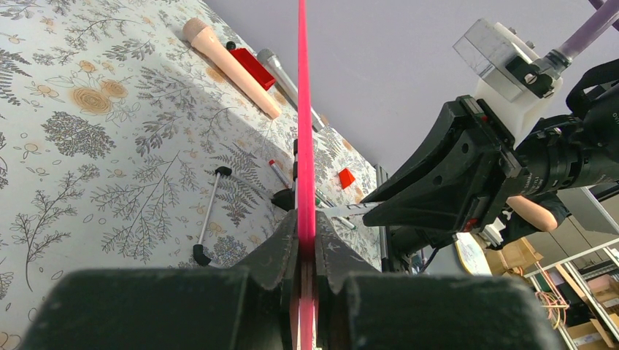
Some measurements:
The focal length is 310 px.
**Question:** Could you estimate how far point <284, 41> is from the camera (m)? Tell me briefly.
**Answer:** In camera coordinates, point <284, 41> has a depth of 0.803 m.

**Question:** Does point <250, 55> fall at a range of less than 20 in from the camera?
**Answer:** no

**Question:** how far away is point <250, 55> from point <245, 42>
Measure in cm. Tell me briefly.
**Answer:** Going straight from point <245, 42> to point <250, 55> covers 18.3 cm.

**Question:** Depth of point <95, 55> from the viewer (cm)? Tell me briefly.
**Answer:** From where the picture was taken, point <95, 55> is about 40.3 cm away.

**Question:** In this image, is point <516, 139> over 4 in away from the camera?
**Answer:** yes

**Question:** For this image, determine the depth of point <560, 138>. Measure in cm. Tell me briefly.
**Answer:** Looking through the camera, point <560, 138> is about 23.2 cm away.

